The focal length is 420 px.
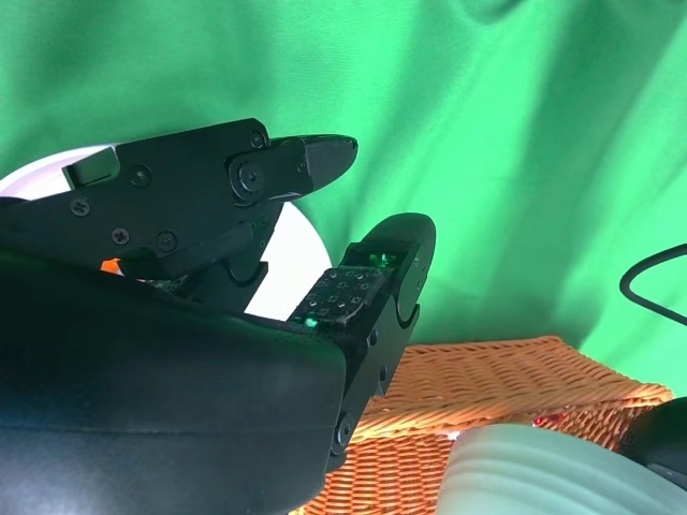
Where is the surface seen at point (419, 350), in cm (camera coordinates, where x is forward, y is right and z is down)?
(34.3, 5.7, 7.7)

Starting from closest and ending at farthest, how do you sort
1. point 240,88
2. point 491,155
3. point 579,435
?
point 240,88 → point 491,155 → point 579,435

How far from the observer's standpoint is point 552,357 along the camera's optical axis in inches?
13.74

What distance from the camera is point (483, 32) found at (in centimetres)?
20.4

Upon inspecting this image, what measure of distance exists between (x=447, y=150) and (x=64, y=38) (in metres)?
0.192

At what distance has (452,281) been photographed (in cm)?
30.6

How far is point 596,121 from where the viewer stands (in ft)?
0.816

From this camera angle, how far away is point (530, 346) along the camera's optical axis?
14.21 inches

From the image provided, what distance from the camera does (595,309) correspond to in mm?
361

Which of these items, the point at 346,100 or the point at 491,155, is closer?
the point at 346,100

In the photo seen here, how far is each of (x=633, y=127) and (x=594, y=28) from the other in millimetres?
74

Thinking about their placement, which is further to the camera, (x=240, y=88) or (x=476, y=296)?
(x=476, y=296)

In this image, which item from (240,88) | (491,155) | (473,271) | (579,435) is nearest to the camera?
(240,88)

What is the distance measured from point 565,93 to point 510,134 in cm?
3.6

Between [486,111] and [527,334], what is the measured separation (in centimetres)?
21.5

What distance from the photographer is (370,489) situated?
0.388 meters

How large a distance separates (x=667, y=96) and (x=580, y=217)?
3.41 inches

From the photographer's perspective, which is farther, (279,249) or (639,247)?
(639,247)

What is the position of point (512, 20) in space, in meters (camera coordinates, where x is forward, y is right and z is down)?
(0.205, 0.081, -0.117)

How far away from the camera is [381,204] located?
10.03 inches

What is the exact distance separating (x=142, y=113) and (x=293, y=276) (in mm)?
124

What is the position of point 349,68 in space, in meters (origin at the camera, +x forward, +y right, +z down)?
(0.206, 0.000, -0.094)

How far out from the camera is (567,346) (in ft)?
1.210
